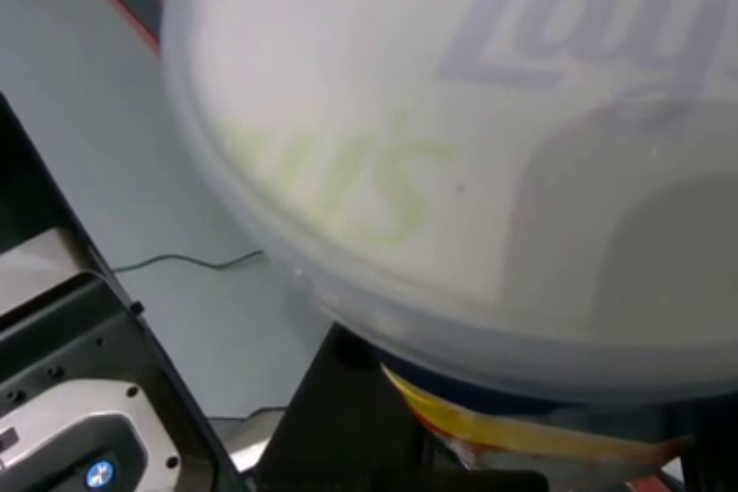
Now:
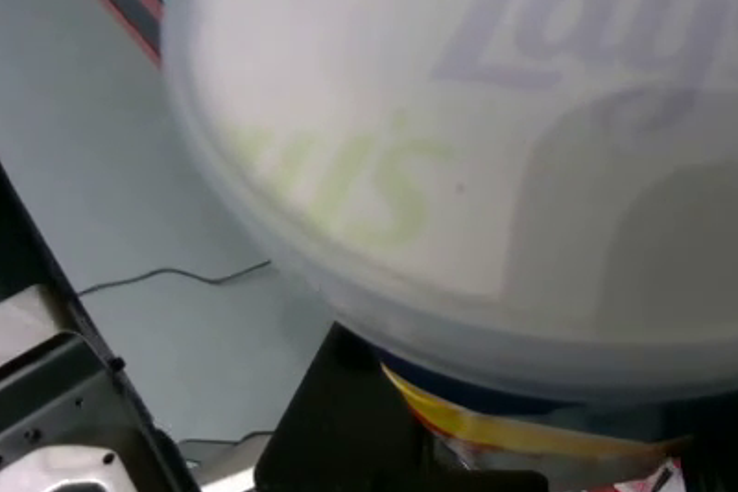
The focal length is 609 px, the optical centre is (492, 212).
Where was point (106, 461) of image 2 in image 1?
[130, 394]
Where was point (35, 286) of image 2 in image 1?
[55, 229]
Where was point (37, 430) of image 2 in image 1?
[60, 367]
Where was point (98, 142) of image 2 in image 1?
[100, 132]
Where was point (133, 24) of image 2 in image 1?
[135, 15]
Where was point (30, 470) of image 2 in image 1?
[55, 404]
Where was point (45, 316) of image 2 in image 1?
[65, 257]
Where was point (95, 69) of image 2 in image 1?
[96, 60]
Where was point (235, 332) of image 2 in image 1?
[239, 318]
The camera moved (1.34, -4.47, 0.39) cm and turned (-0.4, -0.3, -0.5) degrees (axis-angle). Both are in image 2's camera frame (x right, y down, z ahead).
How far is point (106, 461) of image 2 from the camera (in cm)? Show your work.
Match in image 1: (130, 394)
Lens distortion: small
With the camera's turn undone = (130, 394) rotated by (0.4, 0.3, 0.5) degrees = (133, 386)
Shift in y = 386 - 461 = -75 px
Pixels from centre = 386 - 212 = 174 px
Depth = (focal length * move down - pixels from centre * move ahead) / shift = (609 * (-4.47) - 174 * 0.39) / (-75) = (-2722.23 - 67.86) / (-75) = -2790.09 / (-75) = 37.2 cm
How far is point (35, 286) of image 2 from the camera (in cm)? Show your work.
Match in image 1: (55, 229)
Lens distortion: small
With the camera's turn undone = (55, 229) rotated by (0.4, 0.3, 0.5) degrees = (60, 221)
Shift in y = 221 - 286 = -65 px
Pixels from centre = 221 - 212 = 9 px
Depth = (focal length * move down - pixels from centre * move ahead) / shift = (609 * (-4.47) - 9 * 0.39) / (-65) = (-2722.23 - 3.51) / (-65) = -2725.74 / (-65) = 41.9 cm
